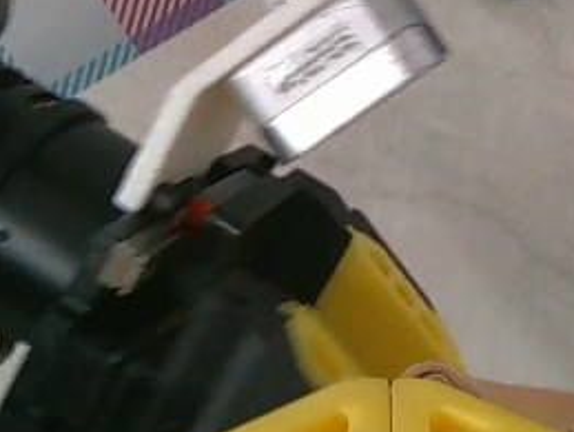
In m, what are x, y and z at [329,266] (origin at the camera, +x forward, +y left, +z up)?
(0.230, -0.011, -0.013)

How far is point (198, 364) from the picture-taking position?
7.05 inches

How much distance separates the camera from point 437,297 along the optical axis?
1.415 feet

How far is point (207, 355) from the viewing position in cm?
17.9

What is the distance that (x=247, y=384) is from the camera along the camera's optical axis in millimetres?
176

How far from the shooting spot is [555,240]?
16.60 inches

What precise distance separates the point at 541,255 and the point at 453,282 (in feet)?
0.149

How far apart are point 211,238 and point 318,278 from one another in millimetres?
39

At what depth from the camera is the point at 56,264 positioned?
203 millimetres

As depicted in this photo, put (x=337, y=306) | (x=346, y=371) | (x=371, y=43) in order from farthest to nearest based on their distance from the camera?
(x=337, y=306), (x=346, y=371), (x=371, y=43)

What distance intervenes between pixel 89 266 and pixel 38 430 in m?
0.034

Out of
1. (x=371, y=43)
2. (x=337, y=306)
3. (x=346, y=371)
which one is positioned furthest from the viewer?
(x=337, y=306)

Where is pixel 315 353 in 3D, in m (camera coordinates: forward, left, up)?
(0.190, -0.007, -0.029)

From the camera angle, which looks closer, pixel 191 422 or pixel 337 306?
pixel 191 422

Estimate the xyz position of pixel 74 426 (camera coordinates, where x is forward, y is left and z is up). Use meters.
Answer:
(0.186, 0.042, -0.041)

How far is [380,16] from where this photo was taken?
0.173 m

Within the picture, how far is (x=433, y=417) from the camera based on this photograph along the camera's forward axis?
0.083 metres

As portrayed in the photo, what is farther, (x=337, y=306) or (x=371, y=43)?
(x=337, y=306)

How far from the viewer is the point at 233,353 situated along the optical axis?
7.01 inches

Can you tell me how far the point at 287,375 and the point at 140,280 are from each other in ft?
0.119
